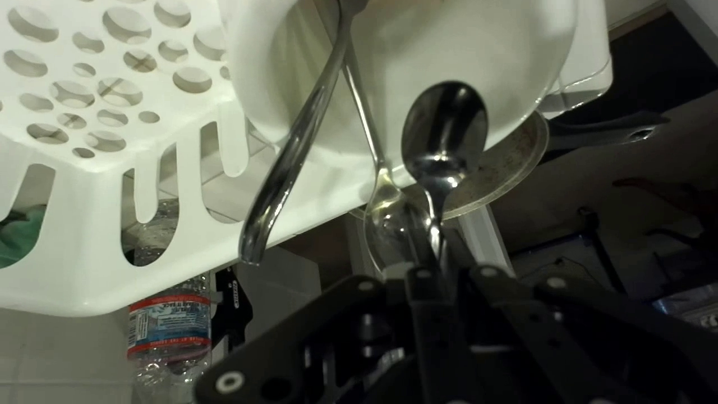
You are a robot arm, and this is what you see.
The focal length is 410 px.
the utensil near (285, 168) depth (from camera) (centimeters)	16.0
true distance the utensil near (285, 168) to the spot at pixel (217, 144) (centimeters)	16.2
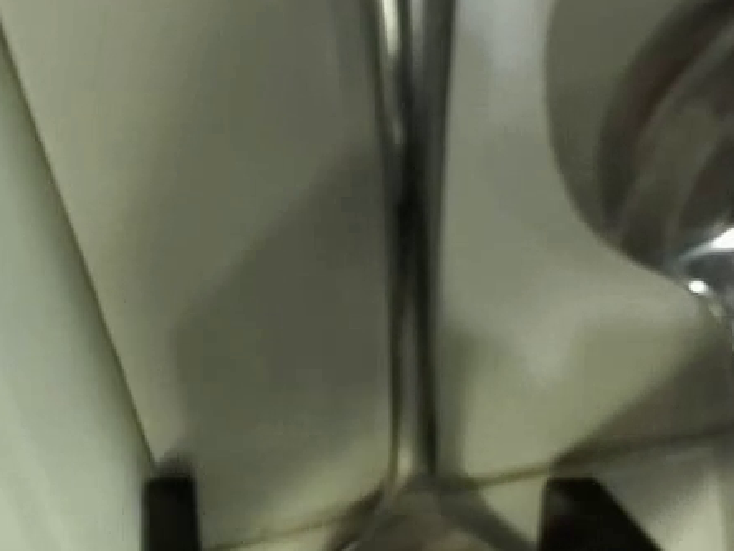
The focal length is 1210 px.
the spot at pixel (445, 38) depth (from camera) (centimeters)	13.7
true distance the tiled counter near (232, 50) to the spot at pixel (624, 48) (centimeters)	4.3
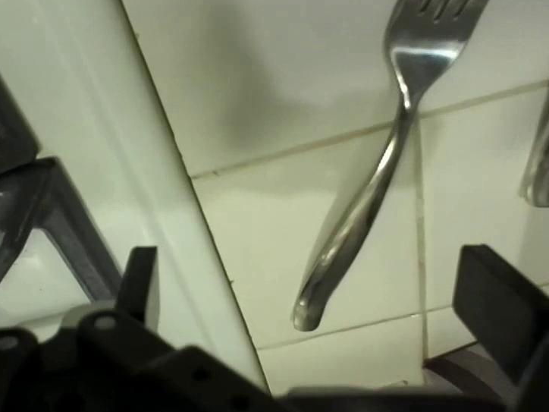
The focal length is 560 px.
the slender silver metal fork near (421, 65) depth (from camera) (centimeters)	18.2
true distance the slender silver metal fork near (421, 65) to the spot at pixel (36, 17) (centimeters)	11.9
